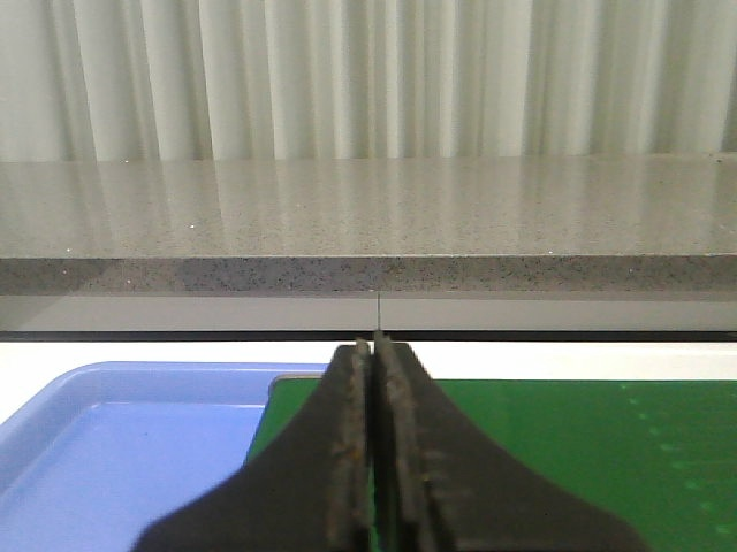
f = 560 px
(1) Does the surface at (x=112, y=100) lie farther from the camera than the blue tray located at (x=116, y=450)? Return JSON.
Solution: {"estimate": true}
(2) Okay, the surface at (x=699, y=309) versus the surface at (x=603, y=451): which one's closer to the camera? Return JSON.
Solution: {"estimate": "surface at (x=603, y=451)"}
(3) Need depth of the surface at (x=570, y=259) from the camera. [mm] Return JSON.
Solution: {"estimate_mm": 553}
(4) Which is closer to where the photo was taken from, the surface at (x=93, y=529) or the surface at (x=196, y=86)? Return JSON.
Solution: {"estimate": "surface at (x=93, y=529)"}
(5) does the surface at (x=36, y=23) sit further than 620 millimetres away from the lens
Return JSON.
Solution: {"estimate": true}
